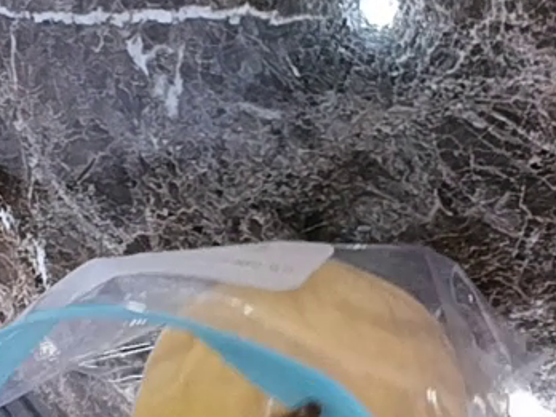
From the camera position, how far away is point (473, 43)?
0.143 m

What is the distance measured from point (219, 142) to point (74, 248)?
0.102 metres

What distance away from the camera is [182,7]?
0.200m

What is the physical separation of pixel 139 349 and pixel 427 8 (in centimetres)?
17.6

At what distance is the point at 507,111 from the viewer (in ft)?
0.457

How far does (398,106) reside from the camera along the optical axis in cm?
15.7

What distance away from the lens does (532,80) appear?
0.442 feet

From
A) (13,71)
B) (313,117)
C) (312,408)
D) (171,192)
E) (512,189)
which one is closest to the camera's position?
(312,408)

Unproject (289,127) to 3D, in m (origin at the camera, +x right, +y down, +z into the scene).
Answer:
(0.004, -0.027, 0.178)

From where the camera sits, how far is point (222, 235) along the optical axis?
0.197 metres

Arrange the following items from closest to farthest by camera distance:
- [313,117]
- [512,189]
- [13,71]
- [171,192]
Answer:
[512,189] → [313,117] → [171,192] → [13,71]

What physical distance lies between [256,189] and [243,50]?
4.9 cm

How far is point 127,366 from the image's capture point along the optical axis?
0.234 m

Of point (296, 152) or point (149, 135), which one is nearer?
point (296, 152)

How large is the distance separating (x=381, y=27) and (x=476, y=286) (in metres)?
0.082

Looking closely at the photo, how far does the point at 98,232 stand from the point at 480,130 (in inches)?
6.61

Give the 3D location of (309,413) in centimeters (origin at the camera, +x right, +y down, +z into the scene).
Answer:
(0.5, 3.8, 9.6)

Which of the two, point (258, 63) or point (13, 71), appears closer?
point (258, 63)

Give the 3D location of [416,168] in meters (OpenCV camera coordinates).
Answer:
(0.040, -0.012, 0.155)

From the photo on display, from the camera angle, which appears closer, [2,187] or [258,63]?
[258,63]

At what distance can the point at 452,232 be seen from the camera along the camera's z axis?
5.94 inches

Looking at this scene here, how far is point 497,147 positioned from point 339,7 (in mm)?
66

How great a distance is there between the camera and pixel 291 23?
0.572 ft
